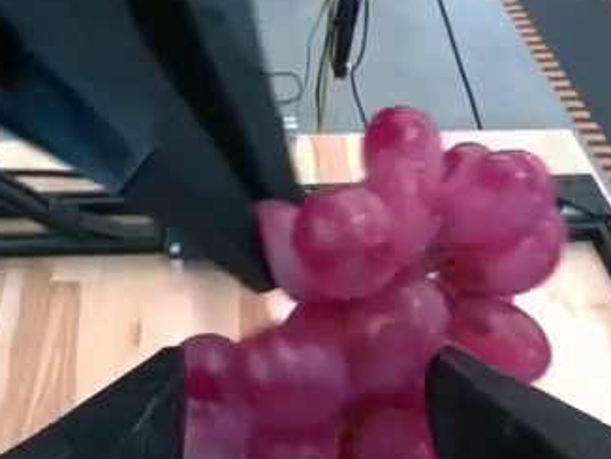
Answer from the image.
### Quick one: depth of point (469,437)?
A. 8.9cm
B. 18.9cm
A

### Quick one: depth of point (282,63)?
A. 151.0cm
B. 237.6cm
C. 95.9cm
B

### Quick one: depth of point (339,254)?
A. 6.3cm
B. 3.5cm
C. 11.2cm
C

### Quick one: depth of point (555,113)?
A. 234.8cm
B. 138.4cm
A

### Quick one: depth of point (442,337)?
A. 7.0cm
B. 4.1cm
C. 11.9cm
C

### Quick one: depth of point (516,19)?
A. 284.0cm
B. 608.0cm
A

